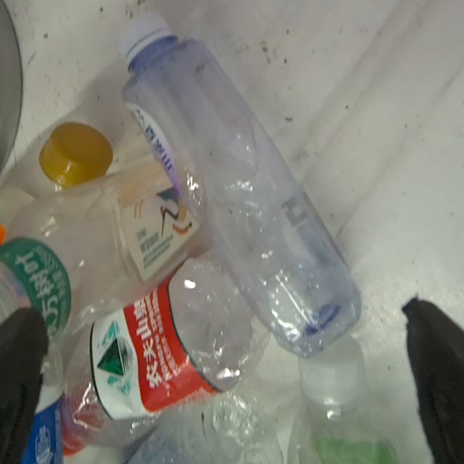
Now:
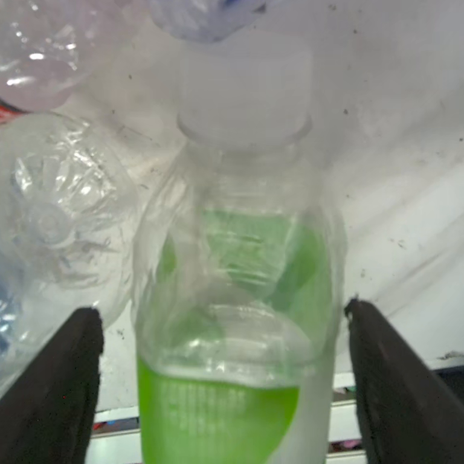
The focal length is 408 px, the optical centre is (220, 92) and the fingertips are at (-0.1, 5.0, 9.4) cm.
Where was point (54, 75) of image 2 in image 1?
[238, 374]
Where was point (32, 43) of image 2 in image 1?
[230, 361]
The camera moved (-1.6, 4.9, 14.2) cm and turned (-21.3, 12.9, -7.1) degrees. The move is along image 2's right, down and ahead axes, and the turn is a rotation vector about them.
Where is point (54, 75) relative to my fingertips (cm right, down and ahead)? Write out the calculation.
Match in image 1: (238, 374)
Lens distortion: small, but non-square pixels can throw off triangulation
Estimated depth ≈ 9.0 cm
Right of the camera = (x - centre x) * depth / focal length = (54 - 220) * 9.0 / 408 = -3.7 cm
Down from the camera = (y - centre y) * depth / focal length = (75 - 92) * 9.0 / 408 = -0.4 cm
Offset = (right, down, depth) - fingertips = (-3.7, -0.4, 9.0) - (-0.1, 5.0, 9.4) = (-3.6, -5.4, -0.4) cm
If I closed now, would that point be between the fingertips? no
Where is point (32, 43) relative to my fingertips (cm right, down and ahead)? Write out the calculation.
Match in image 1: (230, 361)
Lens distortion: small, but non-square pixels can throw off triangulation
Estimated depth ≈ 8.5 cm
Right of the camera = (x - centre x) * depth / focal length = (32 - 220) * 8.5 / 408 = -3.9 cm
Down from the camera = (y - centre y) * depth / focal length = (43 - 92) * 8.5 / 408 = -1.0 cm
Offset = (right, down, depth) - fingertips = (-3.9, -1.0, 8.5) - (-0.1, 5.0, 9.4) = (-3.8, -6.0, -0.9) cm
If I closed now, would that point be between the fingertips? no
